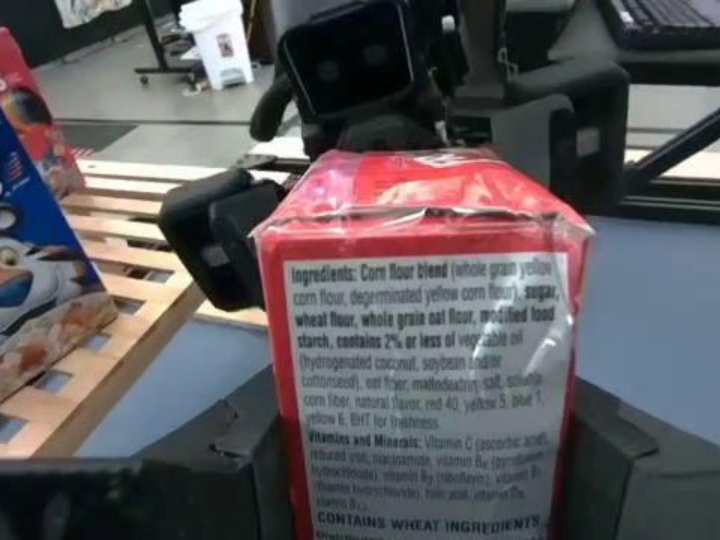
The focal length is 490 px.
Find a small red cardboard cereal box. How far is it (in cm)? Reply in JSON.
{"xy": [423, 248], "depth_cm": 6.1}
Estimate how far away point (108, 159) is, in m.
3.047
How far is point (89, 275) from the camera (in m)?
0.241
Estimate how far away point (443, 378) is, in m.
0.065
